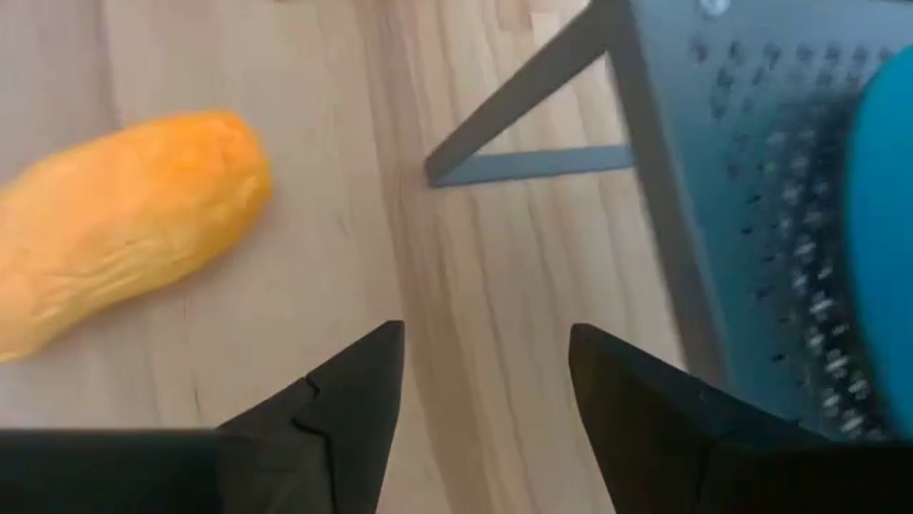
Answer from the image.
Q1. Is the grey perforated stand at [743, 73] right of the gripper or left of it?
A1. right

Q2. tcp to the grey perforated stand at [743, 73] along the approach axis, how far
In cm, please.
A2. 3.9 cm

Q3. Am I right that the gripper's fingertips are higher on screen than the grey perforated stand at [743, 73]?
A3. no

